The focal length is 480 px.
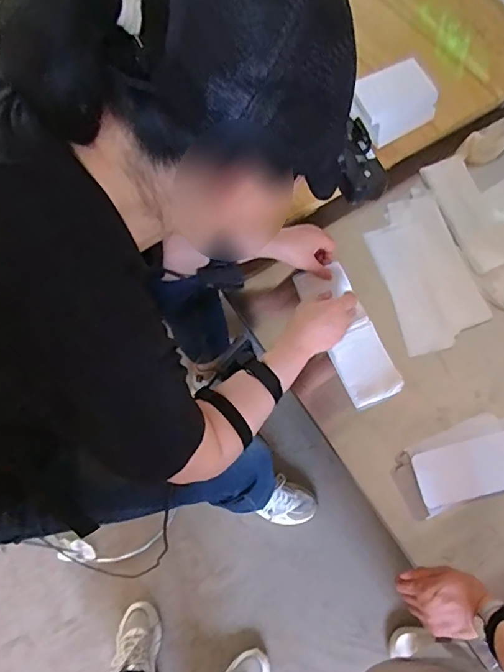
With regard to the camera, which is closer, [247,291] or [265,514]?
[247,291]

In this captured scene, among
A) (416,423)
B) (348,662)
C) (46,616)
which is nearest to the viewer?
(416,423)

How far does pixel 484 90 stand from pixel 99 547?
1.295m

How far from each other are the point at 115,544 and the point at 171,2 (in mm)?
1119

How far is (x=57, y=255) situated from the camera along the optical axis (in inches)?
21.38

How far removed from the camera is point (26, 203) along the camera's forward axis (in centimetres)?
49.4

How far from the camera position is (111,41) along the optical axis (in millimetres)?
405

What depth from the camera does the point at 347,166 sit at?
21.27 inches

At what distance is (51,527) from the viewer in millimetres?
682

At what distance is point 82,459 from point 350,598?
726mm

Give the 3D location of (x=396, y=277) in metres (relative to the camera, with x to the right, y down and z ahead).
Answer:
(0.263, -0.092, 0.876)

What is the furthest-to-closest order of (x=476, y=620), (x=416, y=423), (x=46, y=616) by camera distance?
1. (x=46, y=616)
2. (x=416, y=423)
3. (x=476, y=620)

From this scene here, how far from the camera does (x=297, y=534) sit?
43.04 inches

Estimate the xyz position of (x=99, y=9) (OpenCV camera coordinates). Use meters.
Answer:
(-0.097, -0.208, 0.394)

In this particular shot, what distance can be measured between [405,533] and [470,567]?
0.353 feet

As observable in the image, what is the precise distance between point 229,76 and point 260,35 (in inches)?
1.31

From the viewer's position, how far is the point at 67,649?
108.6cm

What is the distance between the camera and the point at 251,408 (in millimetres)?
694

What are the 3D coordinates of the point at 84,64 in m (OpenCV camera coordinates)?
(-0.114, -0.183, 0.413)

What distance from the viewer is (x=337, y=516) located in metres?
1.090

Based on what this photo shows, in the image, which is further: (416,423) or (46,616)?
(46,616)

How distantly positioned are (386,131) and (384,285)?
27.4 centimetres

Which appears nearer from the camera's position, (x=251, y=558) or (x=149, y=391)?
(x=149, y=391)
